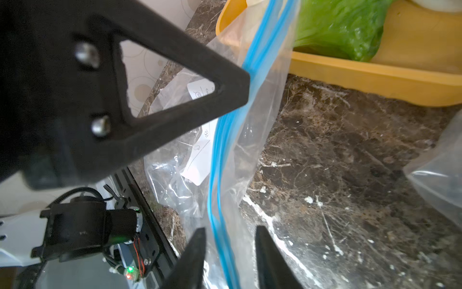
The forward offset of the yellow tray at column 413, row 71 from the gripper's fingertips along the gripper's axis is 9 cm.
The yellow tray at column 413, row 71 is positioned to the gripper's right.
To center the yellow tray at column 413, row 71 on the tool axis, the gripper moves 15 cm right and 8 cm up.
